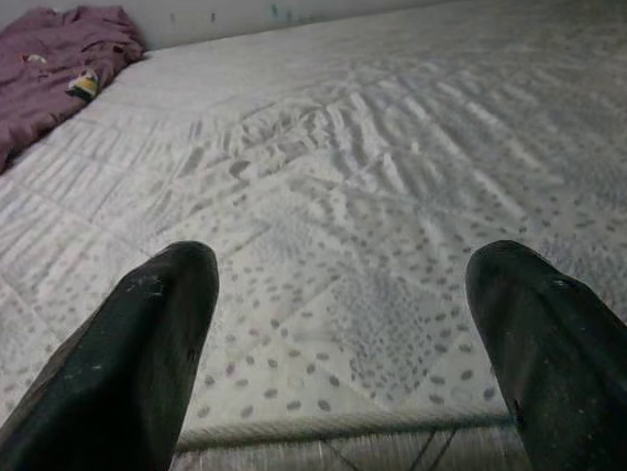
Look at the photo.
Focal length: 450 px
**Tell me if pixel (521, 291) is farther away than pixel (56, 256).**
No.

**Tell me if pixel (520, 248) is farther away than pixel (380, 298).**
No.

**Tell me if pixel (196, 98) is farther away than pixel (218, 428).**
Yes.

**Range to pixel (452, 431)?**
About 23.7 cm.

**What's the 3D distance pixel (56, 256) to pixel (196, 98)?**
About 48.1 cm.

